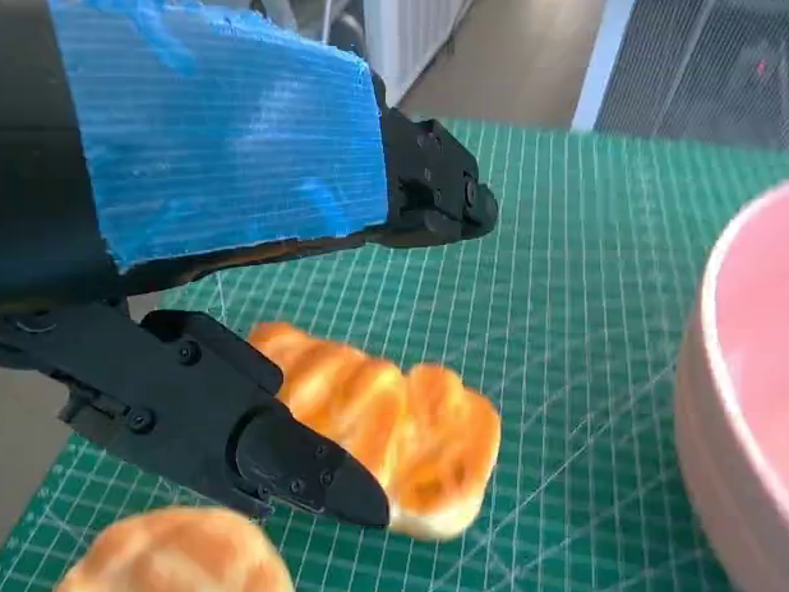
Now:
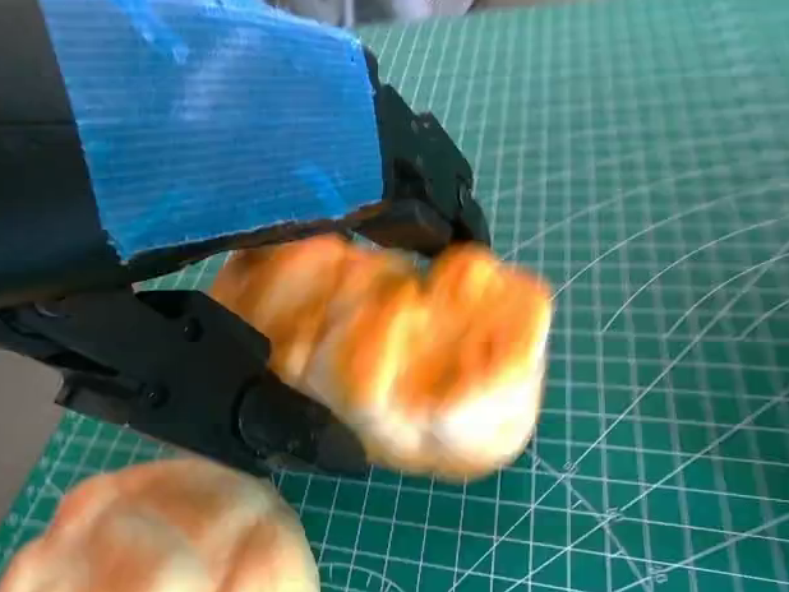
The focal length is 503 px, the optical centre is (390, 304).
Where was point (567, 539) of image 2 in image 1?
[484, 587]
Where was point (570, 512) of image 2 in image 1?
[487, 568]
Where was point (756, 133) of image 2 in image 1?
[649, 276]
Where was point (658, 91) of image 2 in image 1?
[585, 226]
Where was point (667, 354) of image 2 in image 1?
[568, 450]
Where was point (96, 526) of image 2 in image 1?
[138, 565]
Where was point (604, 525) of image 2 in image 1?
[510, 578]
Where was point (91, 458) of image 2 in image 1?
[90, 492]
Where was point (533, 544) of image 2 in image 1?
[458, 591]
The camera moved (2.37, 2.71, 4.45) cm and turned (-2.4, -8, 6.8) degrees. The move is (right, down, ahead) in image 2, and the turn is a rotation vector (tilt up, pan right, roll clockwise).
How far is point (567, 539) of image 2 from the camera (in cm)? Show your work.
Same point in image 1: (484, 587)
Lens distortion: small
With the camera's turn undone = (484, 587) rotated by (2.4, 8, -6.8) degrees = (589, 553)
Parallax in x = 589 − 567 = 22 px
Pixels from centre = 589 − 390 = 199 px
Depth = (focal length × move right − pixels from centre × move ahead) / parallax = (503 × 2.37 − 199 × 4.45) / 22 = (1192.11 − 885.55) / 22 = 306.56 / 22 = 13.9 cm
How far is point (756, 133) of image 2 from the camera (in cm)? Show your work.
Same point in image 1: (649, 276)
Lens distortion: small
With the camera's turn undone = (649, 276) rotated by (2.4, 8, -6.8) degrees = (740, 214)
Parallax in y = 214 − 133 = 81 px
Pixels from centre = 214 − 304 = -90 px
Depth = (focal length × move down − pixels from centre × move ahead) / parallax = (503 × 2.71 − (-90) × 4.45) / 81 = (1363.13 − (-400.5)) / 81 = 1763.63 / 81 = 21.8 cm
